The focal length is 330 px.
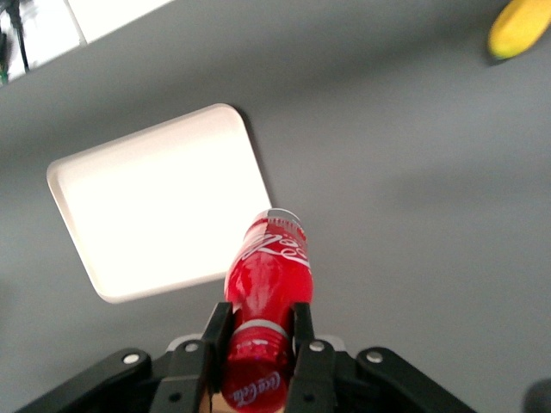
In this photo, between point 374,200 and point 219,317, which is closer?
point 219,317

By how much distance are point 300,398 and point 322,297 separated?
0.473 meters

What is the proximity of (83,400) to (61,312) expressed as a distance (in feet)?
2.173

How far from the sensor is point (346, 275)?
0.521 meters

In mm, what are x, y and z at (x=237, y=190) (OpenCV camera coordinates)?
(-65, -25, 513)

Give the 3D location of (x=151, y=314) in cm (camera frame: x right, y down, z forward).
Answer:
(-22.9, 19.4, 59.4)

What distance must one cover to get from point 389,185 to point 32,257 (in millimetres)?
639

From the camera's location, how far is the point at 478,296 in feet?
1.628

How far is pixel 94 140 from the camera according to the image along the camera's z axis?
53.2 cm

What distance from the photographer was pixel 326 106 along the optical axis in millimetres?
467

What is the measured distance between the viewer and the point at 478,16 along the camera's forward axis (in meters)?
0.414

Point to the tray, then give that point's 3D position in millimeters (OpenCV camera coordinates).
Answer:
(86, 172), at (-320, -57, 547)

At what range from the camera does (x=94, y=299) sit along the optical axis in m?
0.605

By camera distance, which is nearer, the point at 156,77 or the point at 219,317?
the point at 219,317

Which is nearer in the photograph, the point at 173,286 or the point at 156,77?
the point at 156,77

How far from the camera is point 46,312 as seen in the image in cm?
62.9

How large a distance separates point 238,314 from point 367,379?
60mm

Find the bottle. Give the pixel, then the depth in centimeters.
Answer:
[269, 268], 15.7 centimeters

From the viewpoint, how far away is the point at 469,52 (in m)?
0.424
